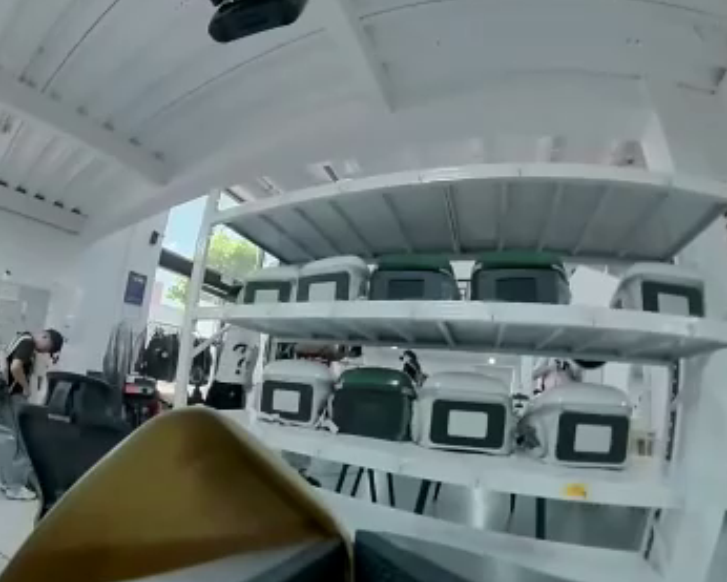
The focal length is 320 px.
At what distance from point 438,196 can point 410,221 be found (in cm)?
20.4

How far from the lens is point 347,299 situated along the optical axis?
111.8 centimetres

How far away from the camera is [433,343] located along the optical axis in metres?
1.376

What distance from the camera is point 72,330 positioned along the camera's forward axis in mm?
2884

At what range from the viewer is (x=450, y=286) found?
1.032 metres

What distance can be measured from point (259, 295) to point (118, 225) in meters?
2.804

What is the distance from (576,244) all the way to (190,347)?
162.8 centimetres

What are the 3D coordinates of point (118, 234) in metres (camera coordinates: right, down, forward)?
(-3.178, -0.916, 3.648)

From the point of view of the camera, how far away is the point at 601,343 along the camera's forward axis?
919 mm

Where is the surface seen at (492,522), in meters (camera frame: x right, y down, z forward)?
(1.006, 1.655, 1.855)

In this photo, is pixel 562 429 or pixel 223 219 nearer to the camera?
pixel 562 429

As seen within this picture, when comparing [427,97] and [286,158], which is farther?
[286,158]

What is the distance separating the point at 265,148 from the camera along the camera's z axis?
2.101m

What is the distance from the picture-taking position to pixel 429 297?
102.5cm

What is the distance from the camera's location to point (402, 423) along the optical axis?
38.43 inches

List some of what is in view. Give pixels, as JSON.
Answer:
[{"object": "tan wall", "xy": [171, 499]}]

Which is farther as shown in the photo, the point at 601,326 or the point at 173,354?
the point at 173,354

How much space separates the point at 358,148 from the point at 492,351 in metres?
1.329
